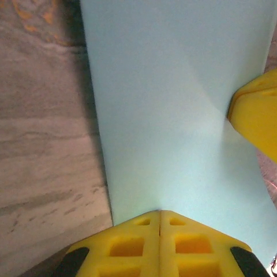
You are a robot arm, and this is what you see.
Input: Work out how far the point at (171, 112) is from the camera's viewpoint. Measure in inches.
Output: ~3.0in
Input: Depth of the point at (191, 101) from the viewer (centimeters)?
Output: ~8.2cm
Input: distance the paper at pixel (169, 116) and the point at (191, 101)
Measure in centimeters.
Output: ~1.2cm
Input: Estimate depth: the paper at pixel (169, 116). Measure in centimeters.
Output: ~7.7cm
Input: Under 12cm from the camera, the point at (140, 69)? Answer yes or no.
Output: Yes
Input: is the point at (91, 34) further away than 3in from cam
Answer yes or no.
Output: No
